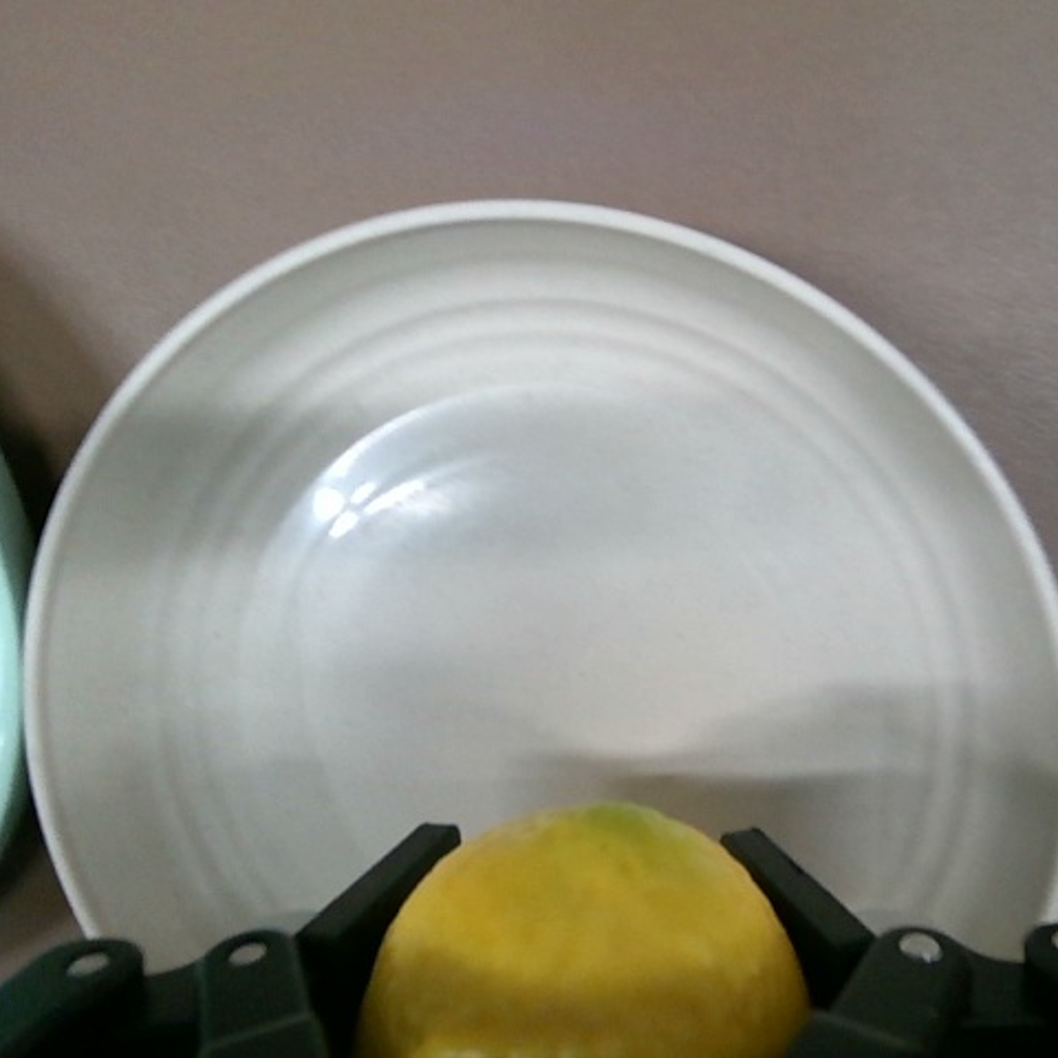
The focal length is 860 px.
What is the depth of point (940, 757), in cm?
16.1
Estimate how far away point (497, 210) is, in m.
0.147
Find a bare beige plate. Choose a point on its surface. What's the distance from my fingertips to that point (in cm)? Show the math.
Where the fingertips would meet: pixel (594, 843), depth ~ 16.4 cm
Bare beige plate: pixel (558, 552), depth ~ 17.1 cm
Ahead = object depth - fingertip depth = 17.1 - 16.4 = 0.7 cm
Right of the fingertips ~ -0.8 cm
Down from the fingertips ~ -5.6 cm
Total distance = sqrt(ahead**2 + right**2 + down**2) = sqrt(0.7**2 + (-0.8)**2 + (-5.6)**2) = 5.7 cm
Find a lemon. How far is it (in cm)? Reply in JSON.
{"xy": [580, 948], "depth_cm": 10.1}
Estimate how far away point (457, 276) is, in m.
0.157
